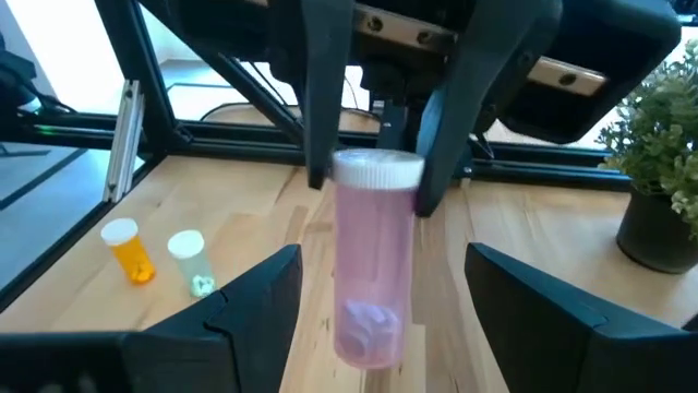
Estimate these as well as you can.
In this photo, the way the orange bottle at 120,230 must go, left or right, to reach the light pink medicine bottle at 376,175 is right.
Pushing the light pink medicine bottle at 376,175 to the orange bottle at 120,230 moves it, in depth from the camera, farther
